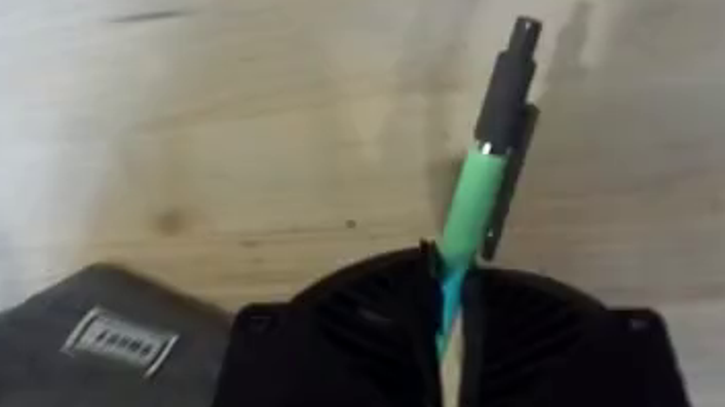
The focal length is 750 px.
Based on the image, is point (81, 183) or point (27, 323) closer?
point (27, 323)

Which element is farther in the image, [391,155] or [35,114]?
[35,114]

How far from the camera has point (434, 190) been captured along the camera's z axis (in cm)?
30.5

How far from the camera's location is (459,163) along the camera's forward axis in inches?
11.80

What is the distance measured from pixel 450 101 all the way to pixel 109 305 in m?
0.165

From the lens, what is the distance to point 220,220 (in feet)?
1.088

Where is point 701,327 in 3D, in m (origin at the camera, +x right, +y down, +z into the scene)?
(0.135, 0.050, 0.288)

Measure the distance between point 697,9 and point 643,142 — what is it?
0.052 meters

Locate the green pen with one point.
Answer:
[483, 188]

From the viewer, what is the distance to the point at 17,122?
34.7cm

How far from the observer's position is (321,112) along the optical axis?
31.1 centimetres

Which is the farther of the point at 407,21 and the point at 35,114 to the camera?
the point at 35,114

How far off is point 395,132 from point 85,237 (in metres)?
0.150

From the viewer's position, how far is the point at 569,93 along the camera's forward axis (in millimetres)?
284

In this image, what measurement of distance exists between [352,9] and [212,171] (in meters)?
0.091

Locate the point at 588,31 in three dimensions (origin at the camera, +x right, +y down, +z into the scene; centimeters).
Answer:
(8.5, -6.5, 27.7)

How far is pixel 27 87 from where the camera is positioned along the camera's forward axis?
0.342m

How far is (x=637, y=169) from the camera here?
28.3 centimetres
